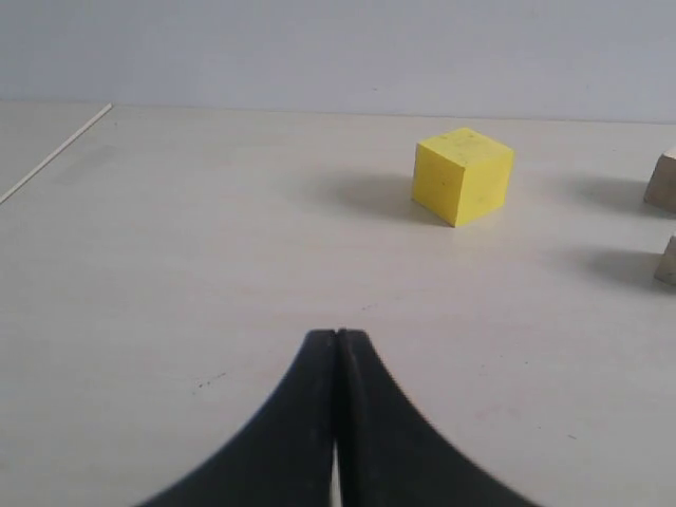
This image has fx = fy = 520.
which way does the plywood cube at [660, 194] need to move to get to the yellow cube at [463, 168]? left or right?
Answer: Left
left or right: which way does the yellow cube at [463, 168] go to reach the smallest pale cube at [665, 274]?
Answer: Right
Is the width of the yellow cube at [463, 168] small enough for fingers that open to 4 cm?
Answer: No
